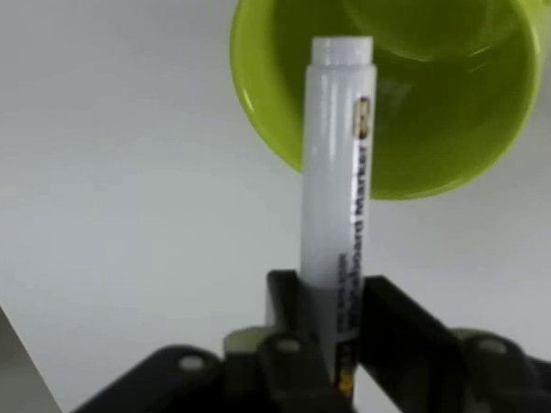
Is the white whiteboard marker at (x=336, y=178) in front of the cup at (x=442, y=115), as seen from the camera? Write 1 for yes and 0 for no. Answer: 1
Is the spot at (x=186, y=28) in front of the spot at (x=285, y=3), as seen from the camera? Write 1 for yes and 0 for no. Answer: 0
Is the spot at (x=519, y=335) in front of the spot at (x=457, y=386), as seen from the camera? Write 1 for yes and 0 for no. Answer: 0
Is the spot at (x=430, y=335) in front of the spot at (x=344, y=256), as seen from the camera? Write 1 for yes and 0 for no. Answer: 1
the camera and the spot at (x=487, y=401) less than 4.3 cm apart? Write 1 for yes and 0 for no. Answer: 0
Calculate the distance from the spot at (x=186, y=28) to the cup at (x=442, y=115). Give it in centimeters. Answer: 13.9 cm
